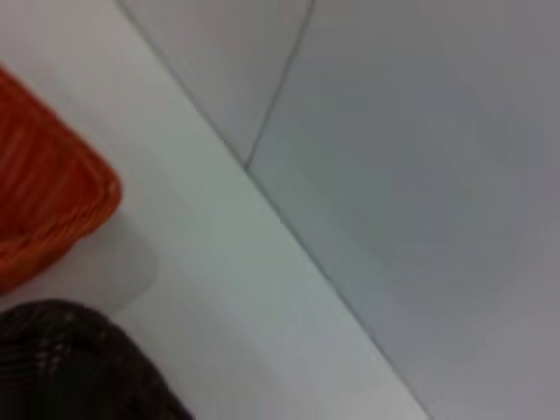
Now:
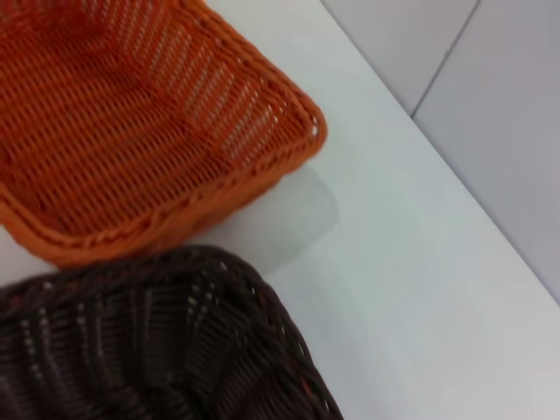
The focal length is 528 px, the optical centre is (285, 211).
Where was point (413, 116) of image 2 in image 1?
[247, 169]
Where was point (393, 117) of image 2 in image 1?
[225, 169]
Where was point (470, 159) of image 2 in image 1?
[295, 209]
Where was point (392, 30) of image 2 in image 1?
[221, 85]
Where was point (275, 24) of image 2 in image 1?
[106, 76]
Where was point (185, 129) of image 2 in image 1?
out of view
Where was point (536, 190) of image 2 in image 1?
[348, 239]
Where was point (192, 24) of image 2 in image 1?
out of view
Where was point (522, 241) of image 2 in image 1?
[342, 287]
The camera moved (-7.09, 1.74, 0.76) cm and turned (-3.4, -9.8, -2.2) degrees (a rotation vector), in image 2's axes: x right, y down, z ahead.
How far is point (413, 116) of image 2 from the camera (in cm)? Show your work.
In image 1: (247, 169)
Lens distortion: small
With the camera's turn undone = (247, 169) rotated by (3.4, 9.8, 2.2) degrees = (340, 137)
Shift in x = 340 - 413 = -73 px
Pixels from centre = 340 - 285 = 55 px
Depth = (focal length * move right - pixels from centre * move ahead) / shift = (528 * (-7.09) - 55 * 0.76) / (-73) = (-3743.52 - 41.8) / (-73) = -3785.32 / (-73) = 51.9 cm
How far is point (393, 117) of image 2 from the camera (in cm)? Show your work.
In image 1: (225, 169)
Lens distortion: small
With the camera's turn undone = (225, 169) rotated by (3.4, 9.8, 2.2) degrees = (318, 137)
Shift in x = 318 - 393 = -75 px
Pixels from centre = 318 - 285 = 33 px
Depth = (focal length * move right - pixels from centre * move ahead) / shift = (528 * (-7.09) - 33 * 0.76) / (-75) = (-3743.52 - 25.08) / (-75) = -3768.6 / (-75) = 50.2 cm
